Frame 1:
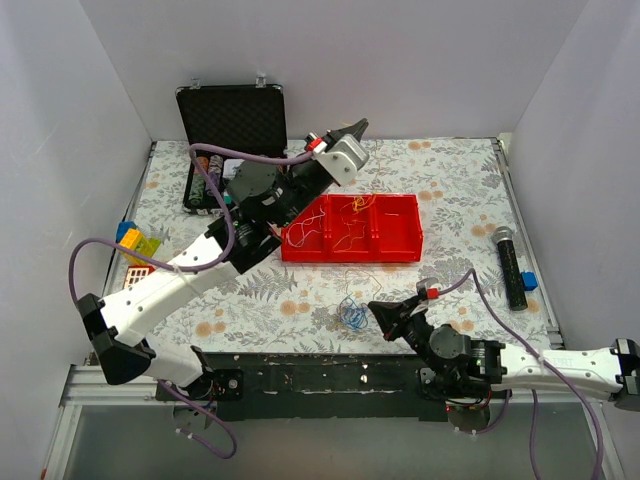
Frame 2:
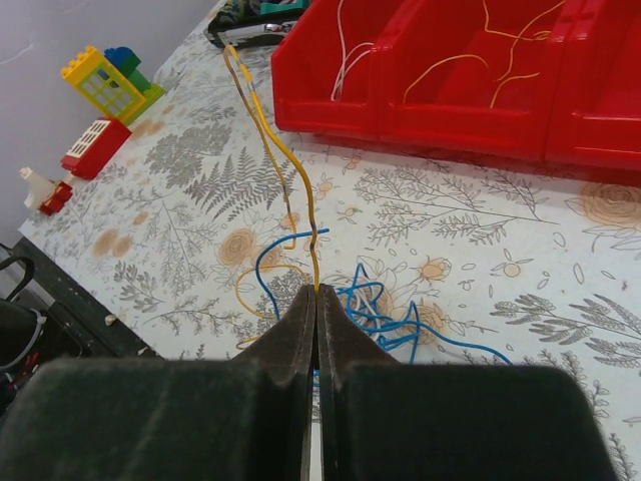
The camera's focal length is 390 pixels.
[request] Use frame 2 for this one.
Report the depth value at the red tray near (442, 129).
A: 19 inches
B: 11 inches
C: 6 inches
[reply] B
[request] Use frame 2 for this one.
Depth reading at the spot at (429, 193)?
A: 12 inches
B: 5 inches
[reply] A
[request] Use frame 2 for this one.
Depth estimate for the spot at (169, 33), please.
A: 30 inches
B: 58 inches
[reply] A
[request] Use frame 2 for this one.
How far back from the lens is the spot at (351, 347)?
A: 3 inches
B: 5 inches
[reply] A
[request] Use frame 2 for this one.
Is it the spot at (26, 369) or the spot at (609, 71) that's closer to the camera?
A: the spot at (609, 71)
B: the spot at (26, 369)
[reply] A
